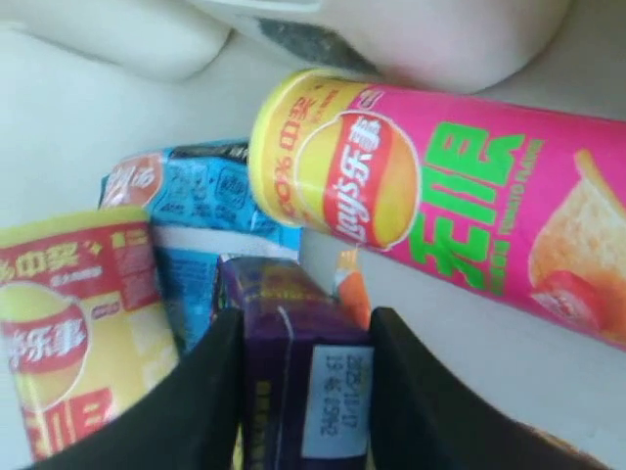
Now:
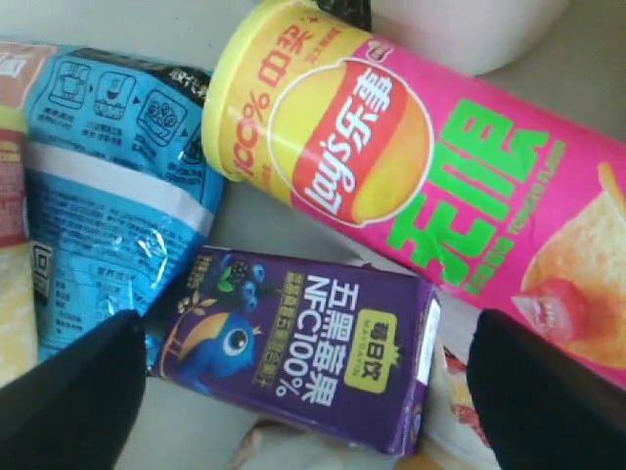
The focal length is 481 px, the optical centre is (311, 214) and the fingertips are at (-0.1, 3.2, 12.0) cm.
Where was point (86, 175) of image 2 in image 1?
[190, 243]
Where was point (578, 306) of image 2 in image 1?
[589, 295]
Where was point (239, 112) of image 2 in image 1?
[272, 175]
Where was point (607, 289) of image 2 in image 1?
[607, 273]
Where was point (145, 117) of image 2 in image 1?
[221, 190]
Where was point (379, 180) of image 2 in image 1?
[384, 208]
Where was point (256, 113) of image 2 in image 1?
[284, 173]
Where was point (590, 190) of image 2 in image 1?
[568, 180]
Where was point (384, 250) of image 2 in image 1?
[416, 265]
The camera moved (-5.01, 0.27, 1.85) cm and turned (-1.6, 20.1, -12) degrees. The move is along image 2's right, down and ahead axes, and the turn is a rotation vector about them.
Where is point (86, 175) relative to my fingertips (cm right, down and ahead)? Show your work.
Same point in image 1: (190, 243)
Lens distortion: small
With the camera's turn undone = (190, 243) rotated by (1.6, -20.1, 12) degrees = (-17, 183)
Disparity in x = -17 - 86 = -103 px
Pixels from centre = -17 - 311 = -328 px
Depth = (focal length * move right - pixels from centre * move ahead) / disparity = (481 * (-5.01) - (-328) * 1.85) / (-103) = (-2409.81 - (-606.8)) / (-103) = -1803.01 / (-103) = 17.5 cm
Right of the camera = (x - centre x) * depth / focal length = (86 - 311) * 17.5 / 481 = -8.2 cm
Down from the camera = (y - centre y) * depth / focal length = (175 - 214) * 17.5 / 481 = -1.4 cm
From the fingertips = (right, down, depth) - fingertips = (-8.2, -1.4, 17.5) - (-0.1, 3.2, 12.0) = (-8.1, -4.6, 5.5) cm
Between the fingers? no
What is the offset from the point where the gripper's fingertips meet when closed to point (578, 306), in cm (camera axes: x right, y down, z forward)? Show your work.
Same point in image 1: (589, 295)
Lens distortion: small
With the camera's turn undone = (589, 295) rotated by (1.6, -20.1, 12) degrees = (377, 306)
Disparity in x = 377 - 578 = -201 px
Pixels from centre = 377 - 311 = 66 px
Depth = (focal length * move right - pixels from centre * move ahead) / disparity = (481 * (-5.01) - 66 * 1.85) / (-201) = (-2409.81 - 122.1) / (-201) = -2531.91 / (-201) = 12.6 cm
Right of the camera = (x - centre x) * depth / focal length = (578 - 311) * 12.6 / 481 = 7.0 cm
Down from the camera = (y - centre y) * depth / focal length = (306 - 214) * 12.6 / 481 = 2.4 cm
From the fingertips = (right, down, depth) - fingertips = (7.0, 2.4, 12.6) - (-0.1, 3.2, 12.0) = (7.1, -0.8, 0.6) cm
Between the fingers? no
